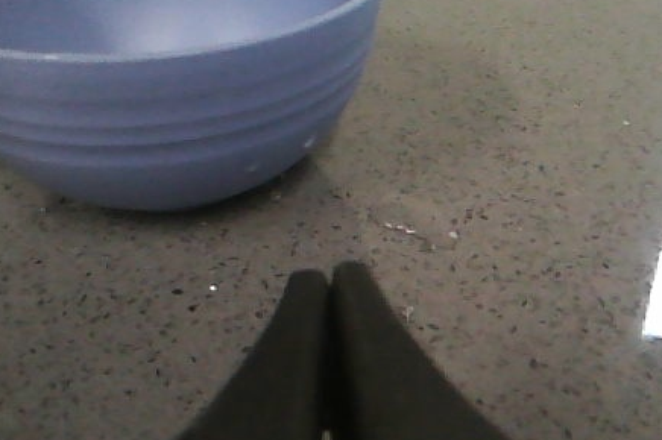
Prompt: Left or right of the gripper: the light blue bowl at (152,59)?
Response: left

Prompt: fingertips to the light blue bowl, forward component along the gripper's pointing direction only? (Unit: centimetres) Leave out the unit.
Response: 8.1

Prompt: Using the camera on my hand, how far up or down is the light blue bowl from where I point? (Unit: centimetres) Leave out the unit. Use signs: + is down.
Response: -2.0

